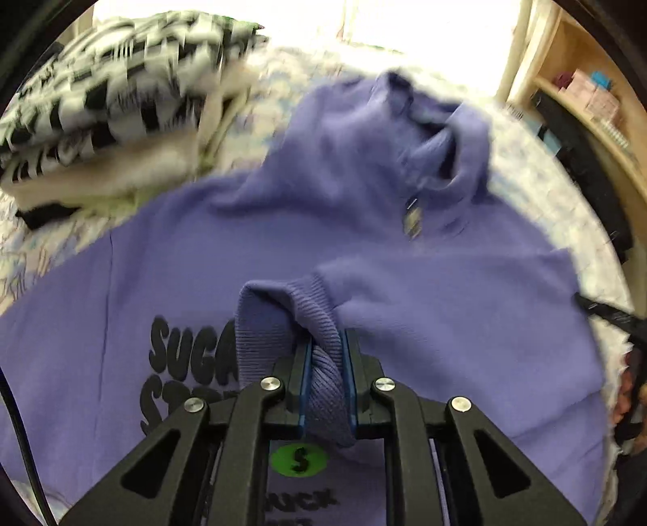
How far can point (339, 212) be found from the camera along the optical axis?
0.511ft

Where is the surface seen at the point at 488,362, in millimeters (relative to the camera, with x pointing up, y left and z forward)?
(-54, -104, 123)

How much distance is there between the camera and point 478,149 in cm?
16.0

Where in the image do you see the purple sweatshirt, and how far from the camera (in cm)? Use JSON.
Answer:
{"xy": [283, 226], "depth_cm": 15.5}

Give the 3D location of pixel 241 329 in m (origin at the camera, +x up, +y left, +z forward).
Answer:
(-0.026, 0.038, 0.110)

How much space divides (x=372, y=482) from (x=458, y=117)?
309mm

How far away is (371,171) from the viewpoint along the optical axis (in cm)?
15.5

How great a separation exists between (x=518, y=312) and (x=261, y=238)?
19.6 cm

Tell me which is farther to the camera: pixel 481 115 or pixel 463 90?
pixel 463 90

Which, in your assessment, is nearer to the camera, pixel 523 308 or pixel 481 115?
pixel 523 308

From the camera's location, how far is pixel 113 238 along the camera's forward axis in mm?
131

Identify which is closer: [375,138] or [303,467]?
[303,467]

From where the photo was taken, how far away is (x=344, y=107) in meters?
0.190

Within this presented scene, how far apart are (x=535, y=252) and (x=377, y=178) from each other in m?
0.193

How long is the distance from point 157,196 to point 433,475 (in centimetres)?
21.2

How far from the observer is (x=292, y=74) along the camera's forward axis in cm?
30.2

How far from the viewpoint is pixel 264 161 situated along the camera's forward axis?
0.146m

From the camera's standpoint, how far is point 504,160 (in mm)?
296
